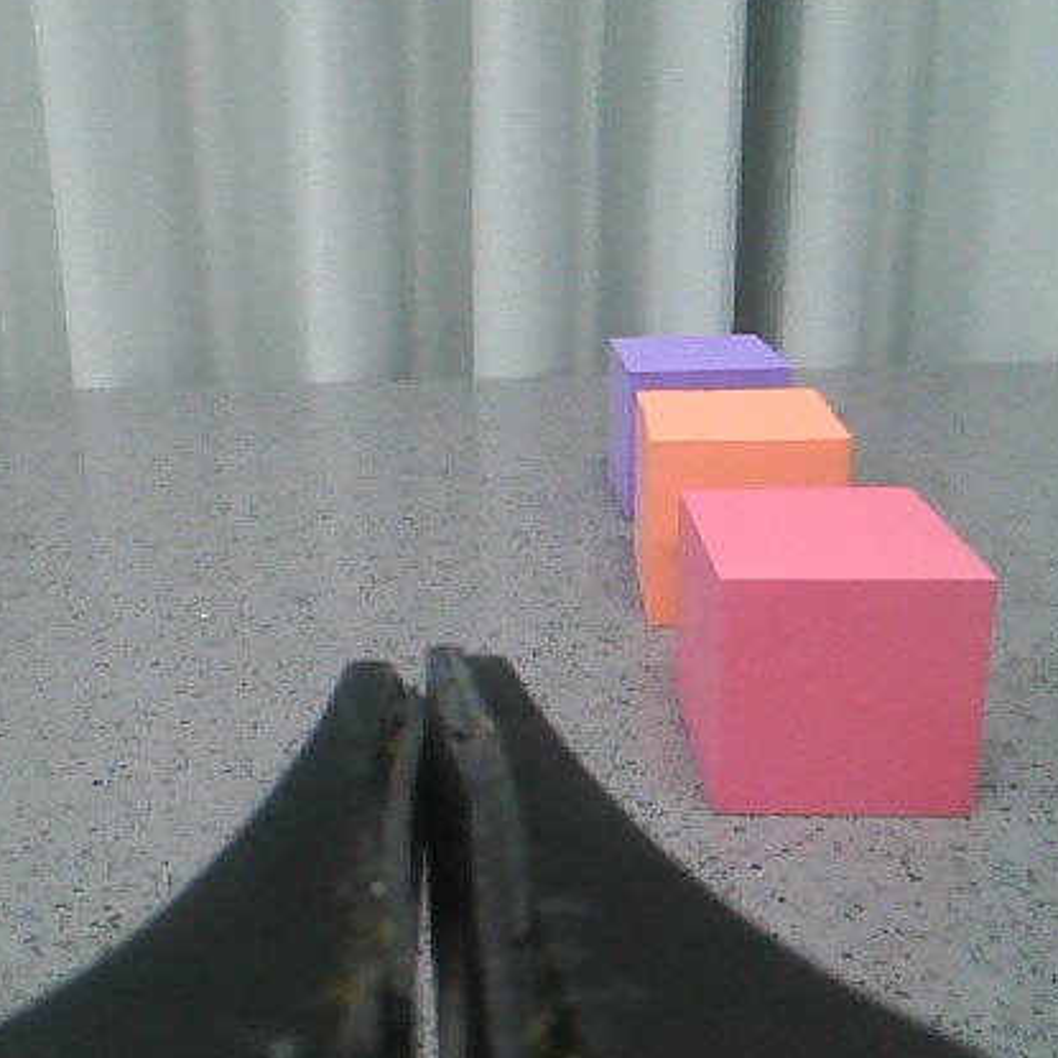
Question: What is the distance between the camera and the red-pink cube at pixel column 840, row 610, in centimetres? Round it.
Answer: 28 cm

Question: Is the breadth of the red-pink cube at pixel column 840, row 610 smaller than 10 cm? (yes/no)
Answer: yes

